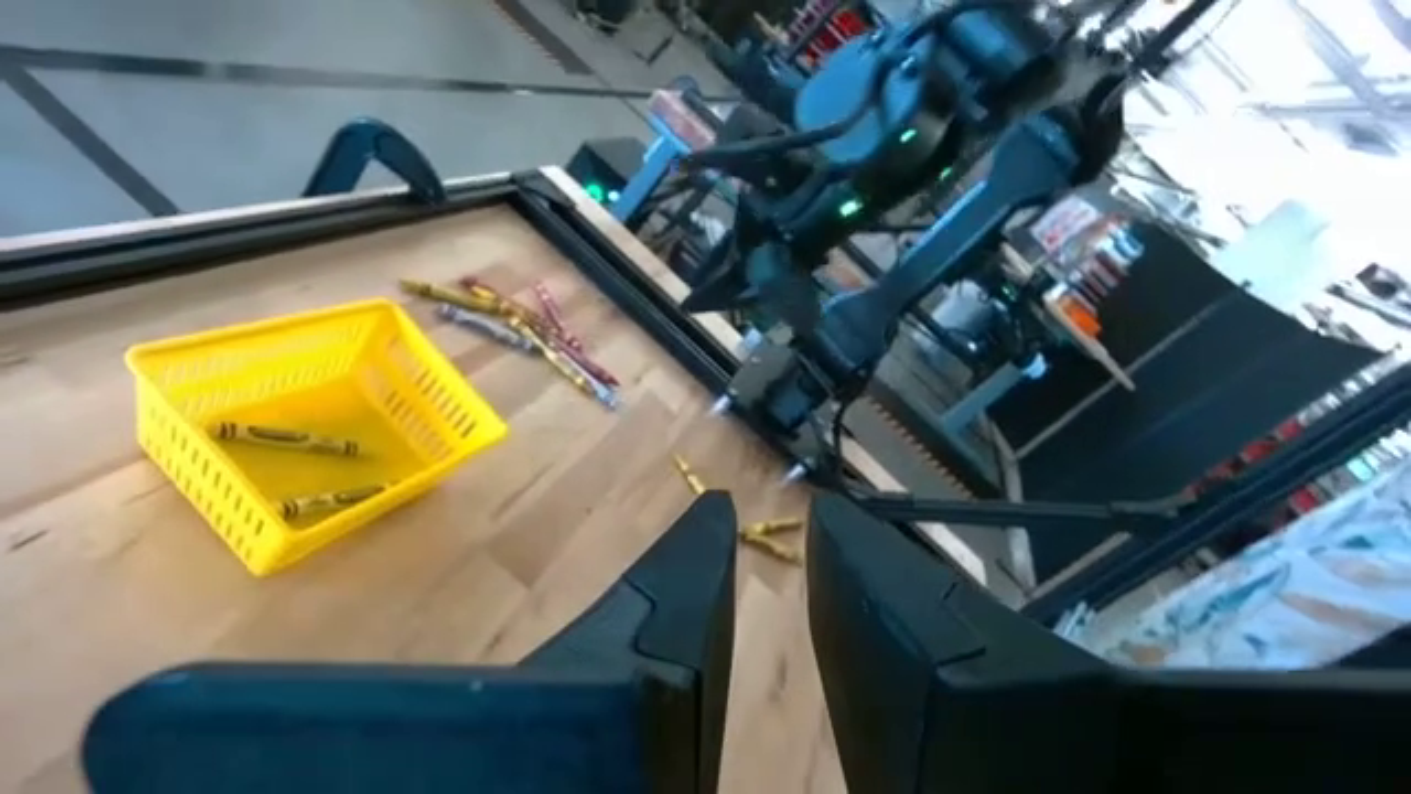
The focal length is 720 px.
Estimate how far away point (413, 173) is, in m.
0.599
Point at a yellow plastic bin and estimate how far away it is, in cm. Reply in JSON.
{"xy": [340, 373], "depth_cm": 43.2}
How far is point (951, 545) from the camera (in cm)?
87.9
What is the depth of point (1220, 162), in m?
4.184
